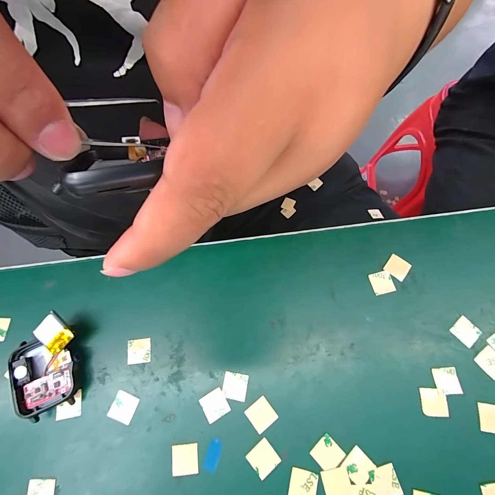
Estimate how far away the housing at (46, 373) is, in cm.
16.7
